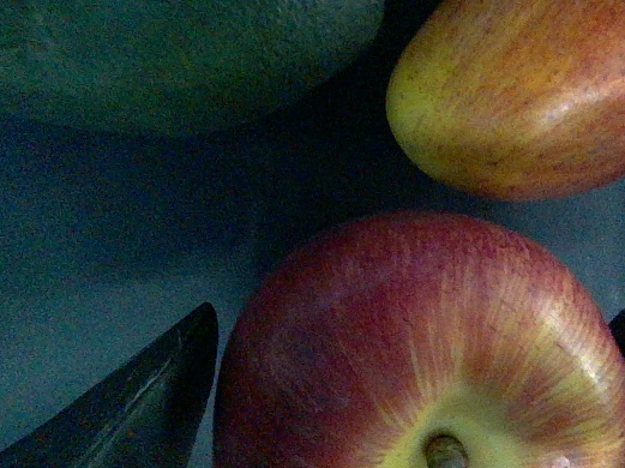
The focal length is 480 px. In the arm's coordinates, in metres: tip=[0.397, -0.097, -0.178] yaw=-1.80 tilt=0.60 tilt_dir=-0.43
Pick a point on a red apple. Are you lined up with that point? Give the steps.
Red apple: pixel (410, 333)
Going straight down, the gripper lands at: (412, 323)
Gap right in the image ≈ -0.007 m
Gap up in the image ≈ 0.004 m
Image right, in the arm's axes = (cos(yaw), sin(yaw)) = (cos(-1.80), sin(-1.80)) = (-0.227, -0.974)
Image up, in the arm's axes = (-sin(yaw), cos(yaw)) = (0.974, -0.227)
Move = gap right * image right + gap up * image up = -0.007 * (-0.227, -0.974) + 0.004 * (0.974, -0.227) = (0.005, 0.006) m
New position = tip + move = (0.397, -0.097) + (0.005, 0.006) = (0.402, -0.091) m
Length of the move = sqrt(0.005^2 + 0.006^2) = 0.008 m
Lined up (within 0.02 m)? 0.008 < 0.02, so yes
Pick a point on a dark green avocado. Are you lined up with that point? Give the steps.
Dark green avocado: pixel (170, 19)
Going straight down, the gripper lands at: (412, 323)
Gap right in the image ≈ -0.046 m
Gap up in the image ≈ 0.053 m
Image right, in the arm's axes = (cos(yaw), sin(yaw)) = (cos(-1.80), sin(-1.80)) = (-0.227, -0.974)
Image up, in the arm's axes = (-sin(yaw), cos(yaw)) = (0.974, -0.227)
Move = gap right * image right + gap up * image up = -0.046 * (-0.227, -0.974) + 0.053 * (0.974, -0.227) = (0.062, 0.033) m
New position = tip + move = (0.397, -0.097) + (0.062, 0.033) = (0.459, -0.064) m
Length of the move = sqrt(0.062^2 + 0.033^2) = 0.070 m
Lined up (within 0.02 m)? 0.070 >= 0.02, so no
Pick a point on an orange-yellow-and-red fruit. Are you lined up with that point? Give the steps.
Orange-yellow-and-red fruit: pixel (592, 55)
Going straight down, the gripper lands at: (412, 323)
Gap right in the image ≈ 0.025 m
Gap up in the image ≈ 0.050 m
Image right, in the arm's axes = (cos(yaw), sin(yaw)) = (cos(-1.80), sin(-1.80)) = (-0.227, -0.974)
Image up, in the arm's axes = (-sin(yaw), cos(yaw)) = (0.974, -0.227)
Move = gap right * image right + gap up * image up = 0.025 * (-0.227, -0.974) + 0.050 * (0.974, -0.227) = (0.043, -0.036) m
New position = tip + move = (0.397, -0.097) + (0.043, -0.036) = (0.440, -0.133) m
Length of the move = sqrt(0.043^2 + (-0.036)^2) = 0.056 m
Lined up (within 0.02 m)? 0.056 >= 0.02, so no
